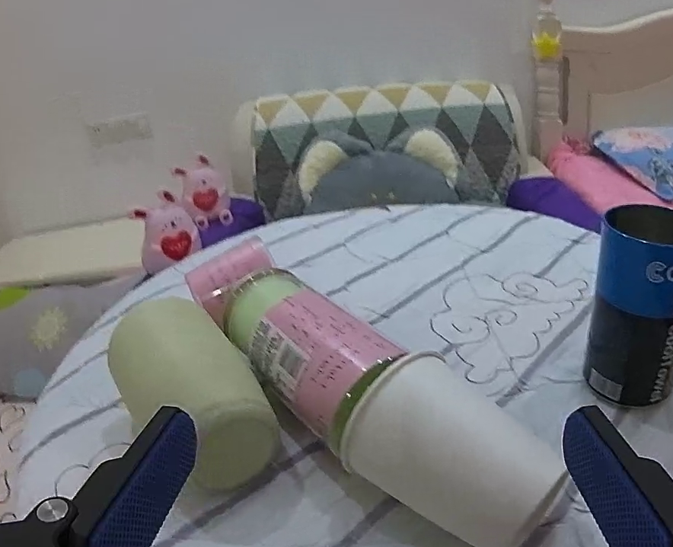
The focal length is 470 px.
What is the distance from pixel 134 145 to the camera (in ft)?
4.475

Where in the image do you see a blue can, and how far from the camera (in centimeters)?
[646,302], 20.4 centimeters

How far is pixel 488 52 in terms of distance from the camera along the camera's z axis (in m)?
1.145

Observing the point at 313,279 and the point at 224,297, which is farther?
the point at 313,279

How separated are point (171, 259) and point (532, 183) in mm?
784

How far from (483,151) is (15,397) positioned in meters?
1.322

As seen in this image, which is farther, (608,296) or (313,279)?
(313,279)

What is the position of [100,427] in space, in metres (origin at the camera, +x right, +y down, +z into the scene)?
(-0.161, 0.102, 0.277)

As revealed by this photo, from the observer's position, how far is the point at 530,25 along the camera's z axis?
109.1 cm

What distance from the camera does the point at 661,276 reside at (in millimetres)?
194

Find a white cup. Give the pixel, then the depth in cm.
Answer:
(454, 462), 17.2 cm

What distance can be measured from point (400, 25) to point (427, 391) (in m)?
1.196

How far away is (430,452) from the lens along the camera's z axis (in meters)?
0.178

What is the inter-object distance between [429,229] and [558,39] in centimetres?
92.2

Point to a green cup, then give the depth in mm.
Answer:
(192, 386), 218 mm

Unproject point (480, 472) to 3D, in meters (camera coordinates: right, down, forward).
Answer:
(0.055, 0.078, 0.166)

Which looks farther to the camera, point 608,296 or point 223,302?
point 223,302

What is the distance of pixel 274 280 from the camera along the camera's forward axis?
0.989 ft

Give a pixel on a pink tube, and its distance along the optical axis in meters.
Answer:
[310,349], 0.239 meters

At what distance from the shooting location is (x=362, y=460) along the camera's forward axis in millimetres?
198

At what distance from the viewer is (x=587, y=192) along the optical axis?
972 millimetres
